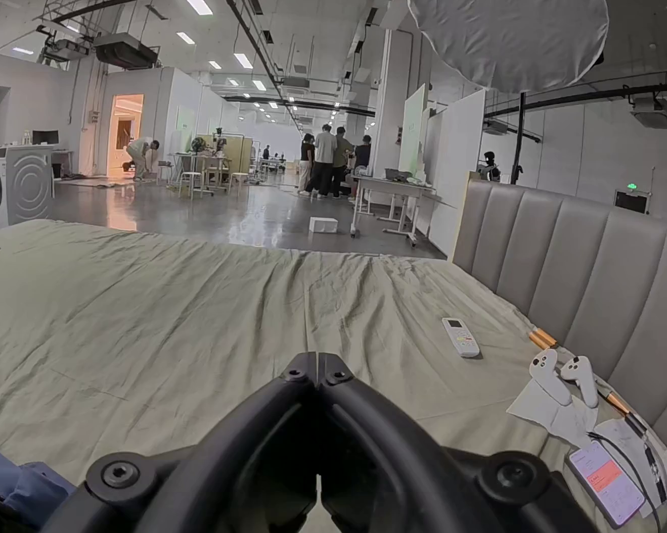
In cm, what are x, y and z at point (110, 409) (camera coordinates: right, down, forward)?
(-28.4, 19.8, 27.2)

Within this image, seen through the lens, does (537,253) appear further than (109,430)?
Yes

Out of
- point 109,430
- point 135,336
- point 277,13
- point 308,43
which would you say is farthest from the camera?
point 308,43

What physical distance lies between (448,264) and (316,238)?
7.448 ft

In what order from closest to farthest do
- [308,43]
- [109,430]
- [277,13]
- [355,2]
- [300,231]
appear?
[109,430] < [300,231] < [355,2] < [277,13] < [308,43]

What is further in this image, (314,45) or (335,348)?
(314,45)

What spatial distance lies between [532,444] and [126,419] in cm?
55.3

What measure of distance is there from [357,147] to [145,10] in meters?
6.496

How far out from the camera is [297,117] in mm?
6765

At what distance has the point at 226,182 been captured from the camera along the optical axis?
20.728 ft

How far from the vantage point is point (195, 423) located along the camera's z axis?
0.305 metres

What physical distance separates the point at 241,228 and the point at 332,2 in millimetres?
5798

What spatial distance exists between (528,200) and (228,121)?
759.9 centimetres

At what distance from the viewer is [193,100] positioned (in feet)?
20.264

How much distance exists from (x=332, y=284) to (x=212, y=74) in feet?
27.631

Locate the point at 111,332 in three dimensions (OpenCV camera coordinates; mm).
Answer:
(-397, 132, 410)

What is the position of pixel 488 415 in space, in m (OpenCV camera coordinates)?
(0.243, 0.239, 0.375)

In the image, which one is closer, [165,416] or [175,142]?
[165,416]

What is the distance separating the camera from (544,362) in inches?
17.79

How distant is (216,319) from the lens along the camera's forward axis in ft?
1.763

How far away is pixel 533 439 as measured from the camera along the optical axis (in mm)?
313

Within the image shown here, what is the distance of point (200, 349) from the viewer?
0.442 metres

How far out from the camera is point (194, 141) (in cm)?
560.1
